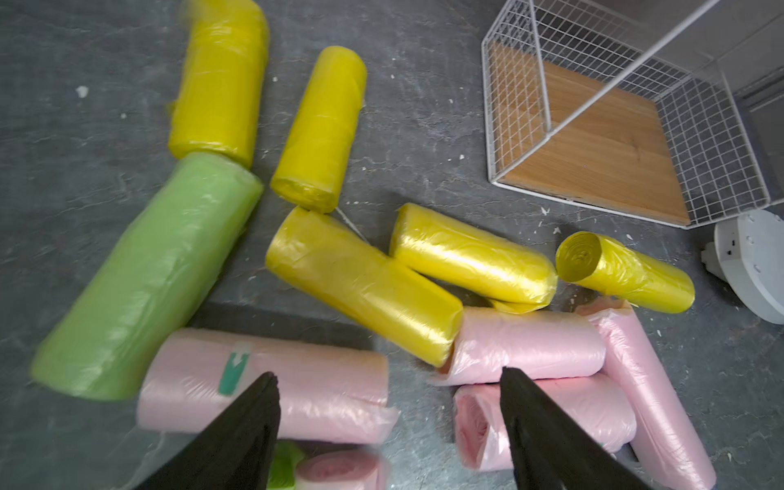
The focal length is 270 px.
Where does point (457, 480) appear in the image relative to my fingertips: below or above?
In the image, point (457, 480) is below the fingertips.
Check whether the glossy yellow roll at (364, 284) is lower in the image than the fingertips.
No.
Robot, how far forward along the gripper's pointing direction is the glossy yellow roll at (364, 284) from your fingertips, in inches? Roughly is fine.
The glossy yellow roll at (364, 284) is 4in ahead.
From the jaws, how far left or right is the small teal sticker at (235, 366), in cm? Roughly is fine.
It's 9cm to the left.
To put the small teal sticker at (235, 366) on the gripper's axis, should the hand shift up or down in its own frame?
You'd move down.
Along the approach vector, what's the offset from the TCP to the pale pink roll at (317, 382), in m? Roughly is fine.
Around 0.05m to go.
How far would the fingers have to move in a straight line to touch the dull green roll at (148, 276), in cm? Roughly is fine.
Roughly 15cm.
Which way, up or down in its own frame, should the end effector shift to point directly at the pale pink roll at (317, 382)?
Shift down.
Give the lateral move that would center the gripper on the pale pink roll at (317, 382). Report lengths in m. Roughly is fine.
Something like 0.04m to the left.
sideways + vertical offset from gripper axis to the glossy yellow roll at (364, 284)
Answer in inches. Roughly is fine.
You'd move 1in to the left and 1in down.
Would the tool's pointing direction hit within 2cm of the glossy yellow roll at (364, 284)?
no
